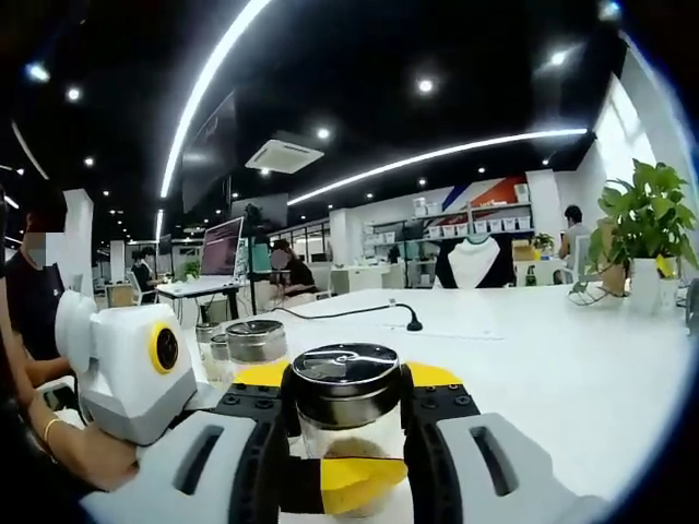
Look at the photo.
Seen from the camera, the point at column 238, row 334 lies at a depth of 0.16 meters.
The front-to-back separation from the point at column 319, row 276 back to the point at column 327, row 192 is 2.80 meters.
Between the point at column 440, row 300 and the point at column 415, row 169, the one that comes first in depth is the point at column 440, row 300.
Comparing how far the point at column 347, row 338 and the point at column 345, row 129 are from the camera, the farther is the point at column 345, row 129.
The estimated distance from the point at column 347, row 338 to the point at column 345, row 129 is 3.34 meters.
